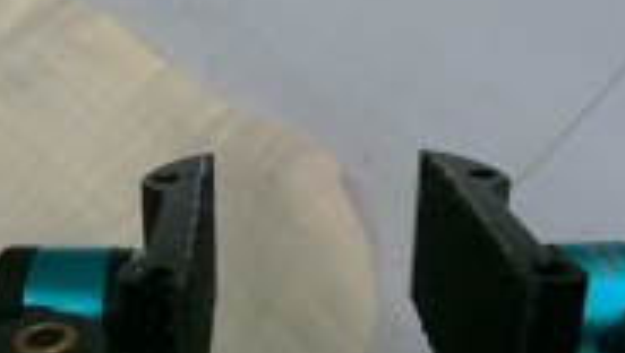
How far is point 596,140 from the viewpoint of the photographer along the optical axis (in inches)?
6.66

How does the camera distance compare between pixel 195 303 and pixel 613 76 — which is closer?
pixel 195 303

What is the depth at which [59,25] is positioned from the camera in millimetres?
206

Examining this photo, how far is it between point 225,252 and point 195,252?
78mm

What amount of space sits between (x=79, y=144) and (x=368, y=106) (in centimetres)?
7.3

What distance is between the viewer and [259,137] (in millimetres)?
178

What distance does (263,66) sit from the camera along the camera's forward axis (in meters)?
0.190

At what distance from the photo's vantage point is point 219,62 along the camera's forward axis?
0.630 ft

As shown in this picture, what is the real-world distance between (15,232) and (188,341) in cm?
10.9

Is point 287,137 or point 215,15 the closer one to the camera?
point 287,137

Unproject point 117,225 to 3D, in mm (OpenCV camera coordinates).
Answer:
(-46, 12, 169)

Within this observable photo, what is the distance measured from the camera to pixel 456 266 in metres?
0.096

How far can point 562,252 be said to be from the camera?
0.085m

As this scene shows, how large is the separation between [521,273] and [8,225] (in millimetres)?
133

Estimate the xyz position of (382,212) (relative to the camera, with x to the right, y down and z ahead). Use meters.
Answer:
(0.015, 0.008, 0.165)

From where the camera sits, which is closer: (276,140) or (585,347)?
(585,347)

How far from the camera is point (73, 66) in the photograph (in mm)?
197

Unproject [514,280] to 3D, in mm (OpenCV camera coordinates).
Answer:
(21, 11, 80)

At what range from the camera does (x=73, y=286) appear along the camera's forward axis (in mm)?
79

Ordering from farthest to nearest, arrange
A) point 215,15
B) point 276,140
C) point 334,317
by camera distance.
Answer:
point 215,15 → point 276,140 → point 334,317

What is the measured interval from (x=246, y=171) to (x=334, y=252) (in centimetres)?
3.0

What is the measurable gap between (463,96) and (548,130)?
2.1cm

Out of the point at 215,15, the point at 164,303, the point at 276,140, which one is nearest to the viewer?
the point at 164,303
